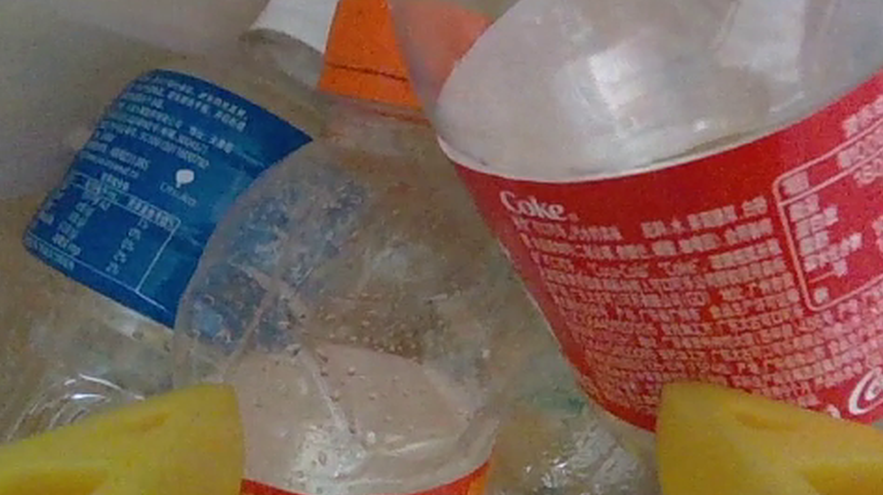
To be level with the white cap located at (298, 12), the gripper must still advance 9.9 cm.
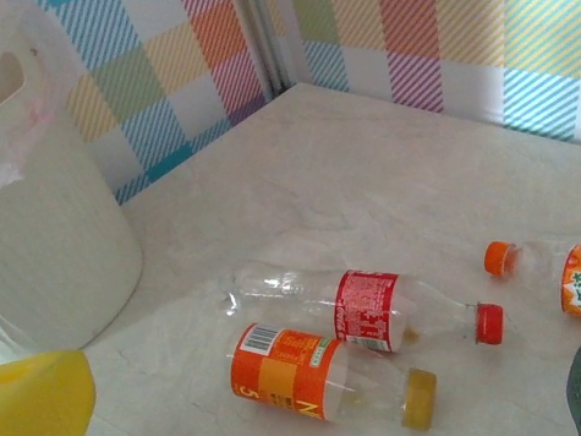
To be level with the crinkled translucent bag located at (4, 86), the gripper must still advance 31.2 cm.
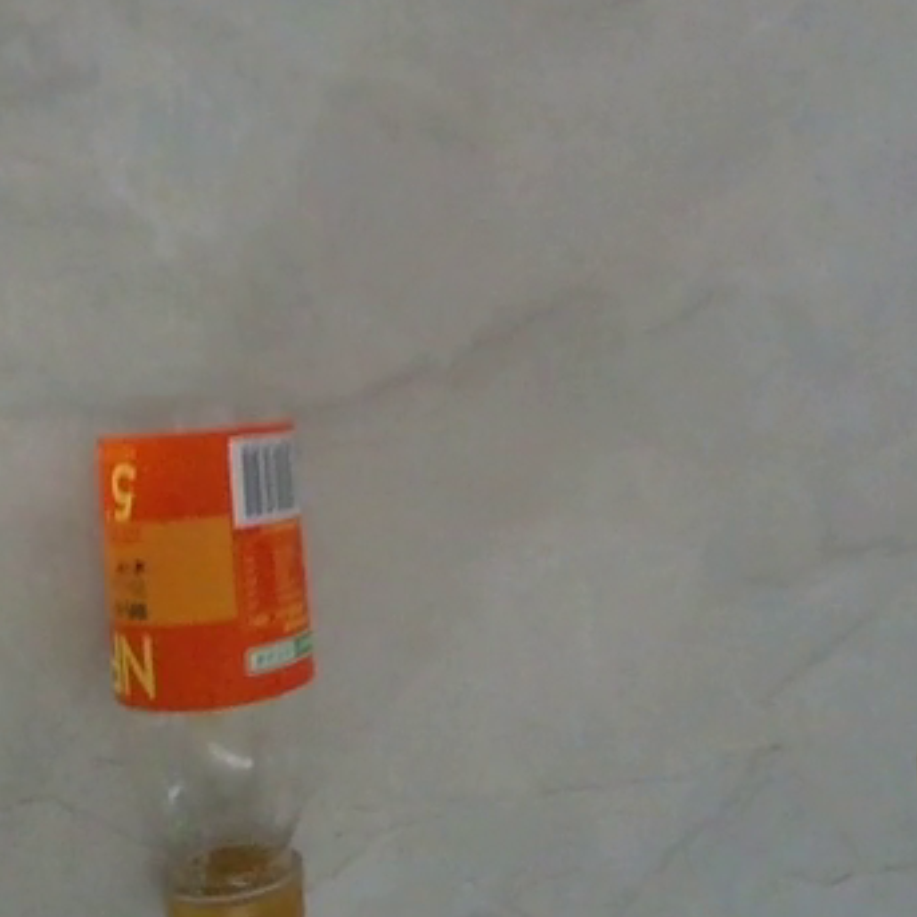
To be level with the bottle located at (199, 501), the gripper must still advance 16.8 cm.
